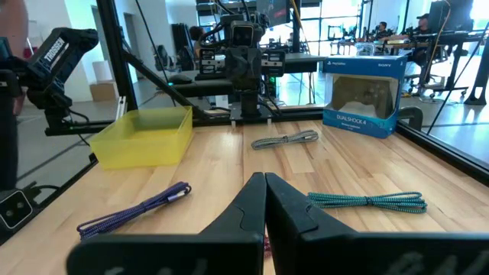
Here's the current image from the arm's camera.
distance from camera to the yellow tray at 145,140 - 0.507 meters
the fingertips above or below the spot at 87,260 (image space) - above
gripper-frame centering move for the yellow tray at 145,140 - left: 0.210 meters and down: 0.124 meters
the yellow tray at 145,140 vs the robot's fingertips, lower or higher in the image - higher
